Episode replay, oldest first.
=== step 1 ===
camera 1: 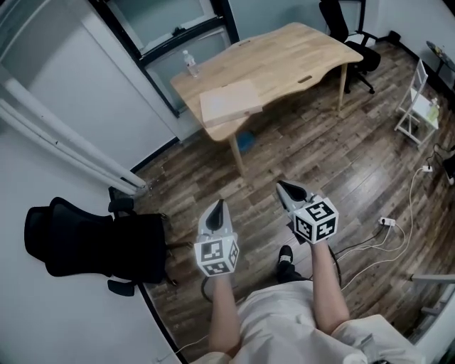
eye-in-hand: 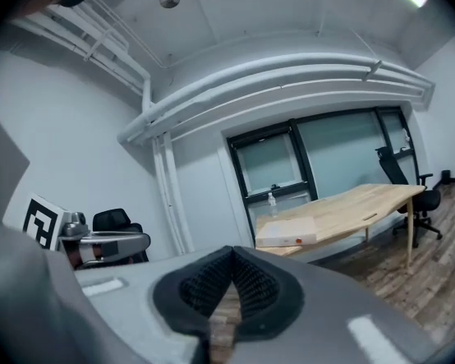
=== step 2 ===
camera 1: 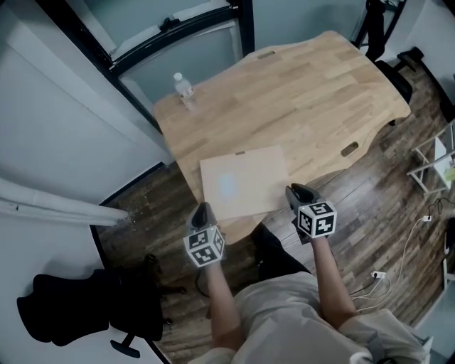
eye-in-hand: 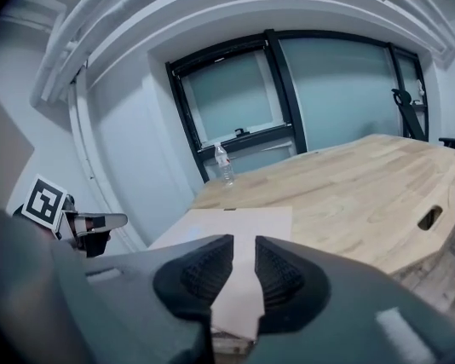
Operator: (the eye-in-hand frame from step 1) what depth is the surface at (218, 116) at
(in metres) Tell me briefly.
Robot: That's 1.46 m.
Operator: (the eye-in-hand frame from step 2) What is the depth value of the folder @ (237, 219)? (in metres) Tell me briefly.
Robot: Maybe 0.31 m.
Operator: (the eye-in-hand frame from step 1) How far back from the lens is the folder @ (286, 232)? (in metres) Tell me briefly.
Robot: Somewhere near 0.60 m.
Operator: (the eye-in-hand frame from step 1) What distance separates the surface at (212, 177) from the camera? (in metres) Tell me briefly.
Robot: 1.48 m, roughly.
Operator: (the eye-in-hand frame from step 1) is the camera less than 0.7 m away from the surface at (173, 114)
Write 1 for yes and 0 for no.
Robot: 0
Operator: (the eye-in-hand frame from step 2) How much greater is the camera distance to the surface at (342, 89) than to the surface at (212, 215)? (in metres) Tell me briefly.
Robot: By about 0.39 m.
